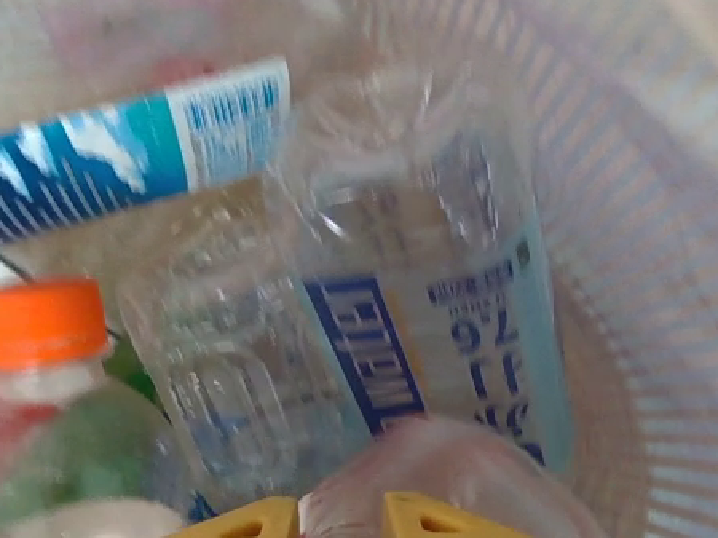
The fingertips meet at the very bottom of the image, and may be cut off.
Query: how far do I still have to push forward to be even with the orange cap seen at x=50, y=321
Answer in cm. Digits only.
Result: 4.7
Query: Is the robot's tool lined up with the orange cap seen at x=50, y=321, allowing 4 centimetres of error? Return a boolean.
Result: false
